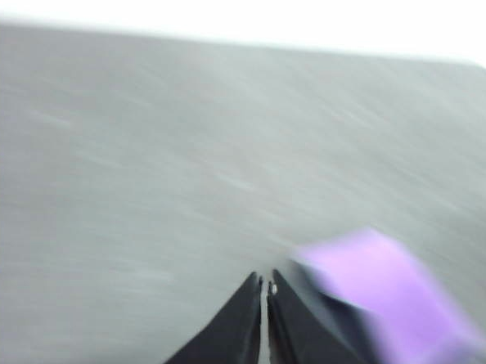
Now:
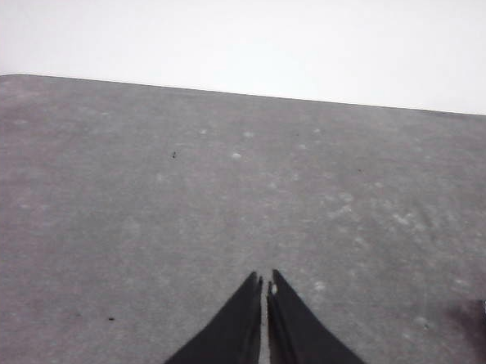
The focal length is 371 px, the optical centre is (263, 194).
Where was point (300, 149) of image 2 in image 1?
[145, 107]
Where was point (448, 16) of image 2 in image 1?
out of view
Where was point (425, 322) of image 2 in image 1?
hidden
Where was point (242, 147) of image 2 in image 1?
[74, 109]
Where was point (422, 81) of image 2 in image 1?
[273, 20]
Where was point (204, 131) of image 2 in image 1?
[22, 89]
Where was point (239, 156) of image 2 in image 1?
[69, 123]
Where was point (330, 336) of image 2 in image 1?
on the gripper
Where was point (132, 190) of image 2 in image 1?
out of view
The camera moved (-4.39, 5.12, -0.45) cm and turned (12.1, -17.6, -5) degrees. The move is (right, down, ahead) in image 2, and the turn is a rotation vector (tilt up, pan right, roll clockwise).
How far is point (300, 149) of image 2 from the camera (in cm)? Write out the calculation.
Match in image 1: (145, 107)
Lens distortion: small
Without the rotation = (145, 107) rotated by (-12.1, 17.6, 5) degrees = (269, 185)
Shift in y = 185 - 149 = 36 px
Pixels from centre = 185 - 194 = -9 px
Depth = (focal length * move down - pixels from centre * move ahead) / shift = (371 * 5.12 - (-9) * (-0.45)) / 36 = (1899.52 - 4.05) / 36 = 1895.47 / 36 = 52.7 cm
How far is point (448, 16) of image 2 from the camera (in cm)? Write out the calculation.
Match in image 1: out of view, so can't triangulate
Estimated depth: about 64.4 cm
